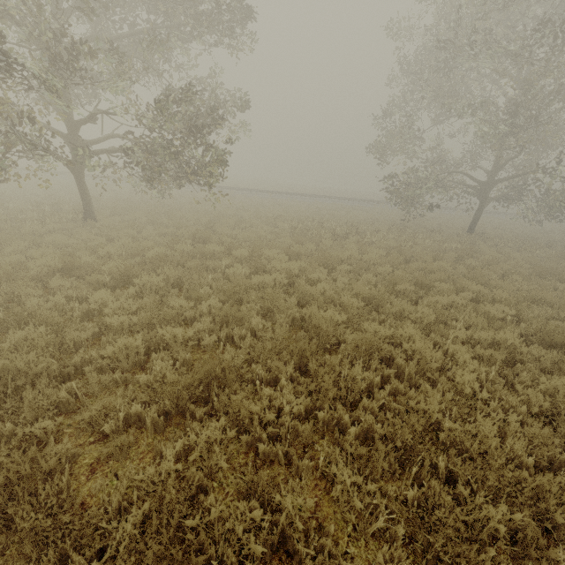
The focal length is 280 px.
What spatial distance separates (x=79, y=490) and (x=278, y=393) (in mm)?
2466

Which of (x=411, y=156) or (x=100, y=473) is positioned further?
(x=411, y=156)

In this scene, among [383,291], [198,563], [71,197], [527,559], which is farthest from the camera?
[71,197]

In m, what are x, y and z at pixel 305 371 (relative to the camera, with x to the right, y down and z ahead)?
(0.40, 1.56, 4.97)

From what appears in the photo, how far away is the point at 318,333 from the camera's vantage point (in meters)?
5.92

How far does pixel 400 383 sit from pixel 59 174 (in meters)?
34.0

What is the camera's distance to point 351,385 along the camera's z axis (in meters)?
4.63

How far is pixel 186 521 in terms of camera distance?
235 cm

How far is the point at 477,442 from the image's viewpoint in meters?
3.58

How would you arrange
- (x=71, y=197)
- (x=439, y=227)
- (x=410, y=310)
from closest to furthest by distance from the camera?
(x=410, y=310), (x=71, y=197), (x=439, y=227)

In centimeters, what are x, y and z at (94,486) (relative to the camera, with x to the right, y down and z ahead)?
(-199, 216, 299)

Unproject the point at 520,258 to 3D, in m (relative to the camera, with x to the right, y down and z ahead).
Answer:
(11.71, -1.20, 13.91)

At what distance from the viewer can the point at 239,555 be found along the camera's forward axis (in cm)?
260

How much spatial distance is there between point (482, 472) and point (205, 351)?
14.6 feet

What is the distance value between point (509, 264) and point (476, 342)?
8609mm

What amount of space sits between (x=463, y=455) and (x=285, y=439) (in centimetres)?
222

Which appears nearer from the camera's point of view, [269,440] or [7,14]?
[269,440]

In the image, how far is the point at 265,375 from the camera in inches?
181

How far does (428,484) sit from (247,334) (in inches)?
139

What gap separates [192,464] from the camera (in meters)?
3.41

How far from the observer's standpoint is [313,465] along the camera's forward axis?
11.6ft

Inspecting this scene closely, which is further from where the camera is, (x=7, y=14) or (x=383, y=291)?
(x=7, y=14)

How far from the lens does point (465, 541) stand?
2947 mm
